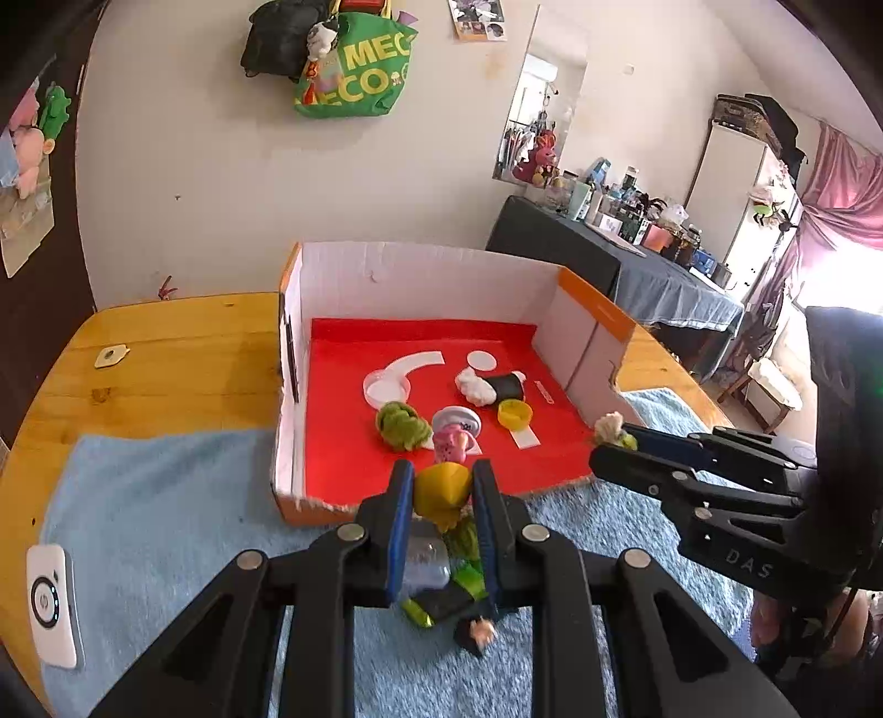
Camera distance of the blue towel at (x=165, y=497), in meters? Just the number.
0.17
Camera distance of the yellow cap at (x=514, y=415), in meters? Just the number.
0.30
Depth reading at the black-and-white roll at (x=491, y=386), in meters? Just the number.
0.31
which of the green yarn ball at (x=401, y=424) and the green-black packet at (x=441, y=600) does the camera see from farther away
green yarn ball
Before I do anything, I need to know how wide the green yarn ball at (x=401, y=424) is. Answer in meters. Just the number.
0.04
Which one is closer up, the small doll at (x=477, y=630) or the wooden table at (x=165, y=354)?
small doll
